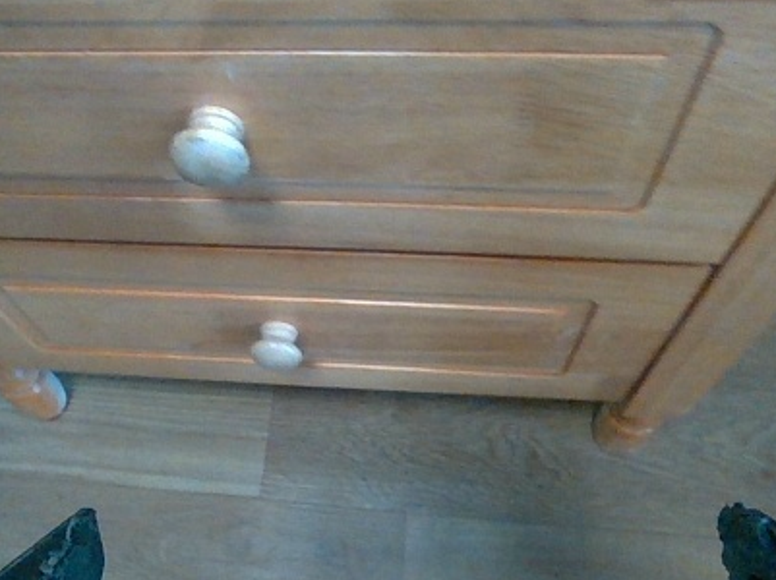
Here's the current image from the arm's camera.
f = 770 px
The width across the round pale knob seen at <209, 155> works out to 2.4 cm.
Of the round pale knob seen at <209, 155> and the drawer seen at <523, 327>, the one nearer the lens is the round pale knob.
